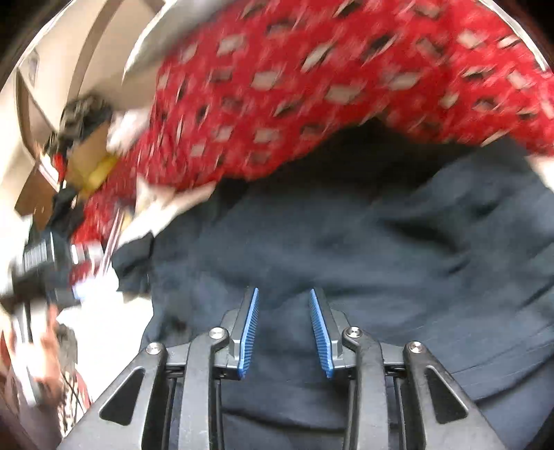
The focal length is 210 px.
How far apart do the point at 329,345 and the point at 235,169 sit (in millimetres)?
398

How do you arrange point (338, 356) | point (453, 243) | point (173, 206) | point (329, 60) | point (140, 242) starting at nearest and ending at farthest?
1. point (338, 356)
2. point (453, 243)
3. point (329, 60)
4. point (140, 242)
5. point (173, 206)

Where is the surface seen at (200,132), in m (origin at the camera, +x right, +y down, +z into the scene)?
(-0.155, -0.203, 0.360)

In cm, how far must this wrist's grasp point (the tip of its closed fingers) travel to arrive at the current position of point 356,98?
27.1

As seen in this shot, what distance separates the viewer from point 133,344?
0.235m

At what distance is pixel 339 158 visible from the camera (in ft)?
0.799

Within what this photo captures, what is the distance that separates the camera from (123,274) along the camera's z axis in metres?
0.323

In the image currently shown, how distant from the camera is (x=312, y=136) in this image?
0.312 m

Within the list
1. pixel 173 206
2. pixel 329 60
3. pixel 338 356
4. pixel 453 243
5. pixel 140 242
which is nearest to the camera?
pixel 338 356

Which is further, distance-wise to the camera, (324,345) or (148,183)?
(148,183)

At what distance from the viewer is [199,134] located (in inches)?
14.36

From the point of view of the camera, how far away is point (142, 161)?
1.548 feet

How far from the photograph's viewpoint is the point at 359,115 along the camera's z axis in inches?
10.06

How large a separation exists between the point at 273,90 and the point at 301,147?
0.108 metres

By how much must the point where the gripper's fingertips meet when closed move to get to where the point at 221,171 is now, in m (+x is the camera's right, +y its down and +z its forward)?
(-0.126, -0.174, 0.299)

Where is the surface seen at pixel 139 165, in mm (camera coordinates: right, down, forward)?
(-403, -202, 489)

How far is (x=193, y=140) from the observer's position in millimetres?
380

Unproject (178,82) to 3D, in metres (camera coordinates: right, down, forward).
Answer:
(-0.188, -0.286, 0.283)

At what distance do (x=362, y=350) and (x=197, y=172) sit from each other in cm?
47.9

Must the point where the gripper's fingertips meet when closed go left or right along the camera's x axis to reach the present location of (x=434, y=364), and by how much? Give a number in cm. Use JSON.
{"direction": "right", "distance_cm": 5.6}

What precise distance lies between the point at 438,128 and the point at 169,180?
1.902ft

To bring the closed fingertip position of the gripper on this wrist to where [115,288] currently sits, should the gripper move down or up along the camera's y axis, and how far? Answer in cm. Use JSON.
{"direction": "down", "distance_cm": 8.3}

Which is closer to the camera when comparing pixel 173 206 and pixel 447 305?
pixel 447 305

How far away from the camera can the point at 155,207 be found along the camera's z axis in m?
0.554

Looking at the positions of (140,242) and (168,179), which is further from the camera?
(168,179)

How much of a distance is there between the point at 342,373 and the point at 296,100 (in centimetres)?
32.4

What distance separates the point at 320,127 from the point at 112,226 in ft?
2.499
